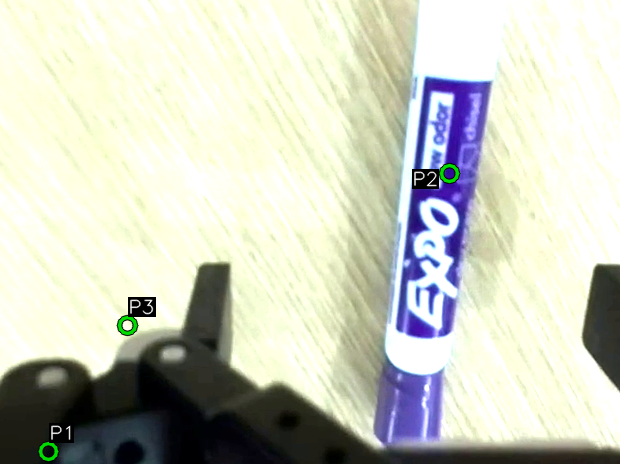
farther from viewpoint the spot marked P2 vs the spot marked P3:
the spot marked P3
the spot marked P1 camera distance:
92 millimetres
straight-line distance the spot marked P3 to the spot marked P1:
104 millimetres
